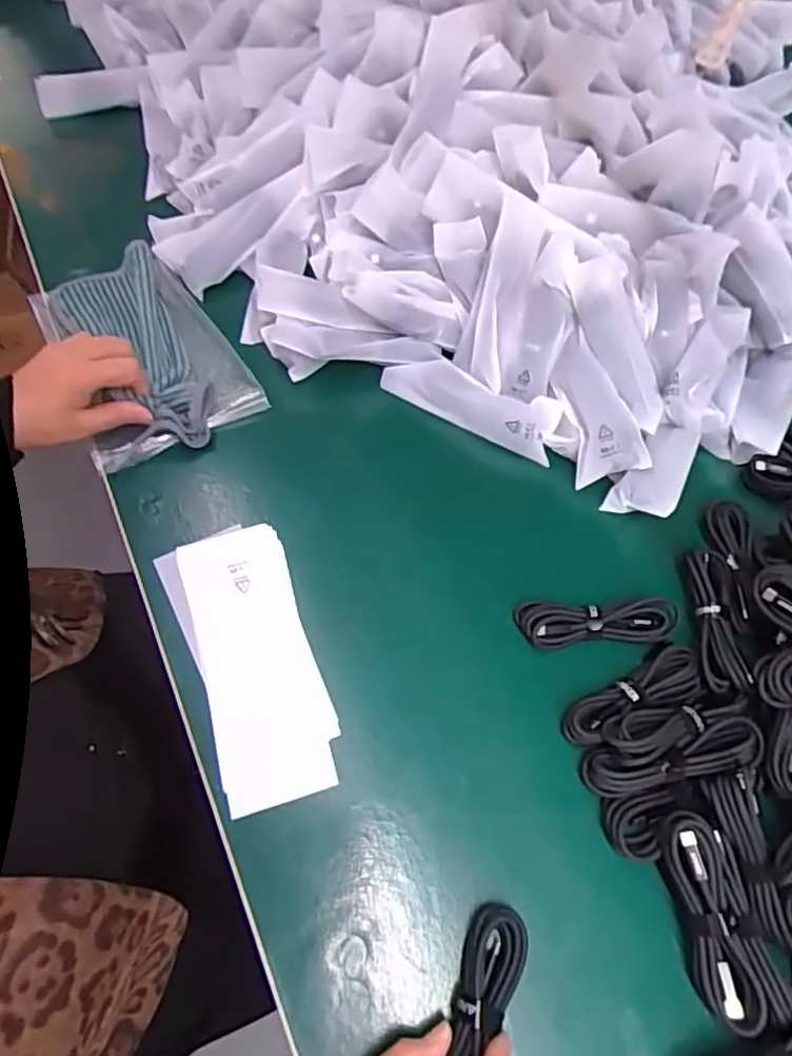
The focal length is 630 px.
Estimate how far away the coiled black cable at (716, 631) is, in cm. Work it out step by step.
Opposite edges: (697, 549), (729, 694)
Actual size ≈ 10.8 cm
Size in the image = √((729 - 697)² + (694 - 549)²) = 148 px
Distance from the camera = focal length × actual size / size in the image = 630 × 10.8 / 148 = 46.0 cm
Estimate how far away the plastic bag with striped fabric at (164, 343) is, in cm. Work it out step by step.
Opposite edges: (97, 274), (194, 450)
Actual size ≈ 17.3 cm
Size in the image = √((194 - 97)² + (450 - 274)²) = 201 px
Distance from the camera = focal length × actual size / size in the image = 630 × 17.3 / 201 = 54.2 cm
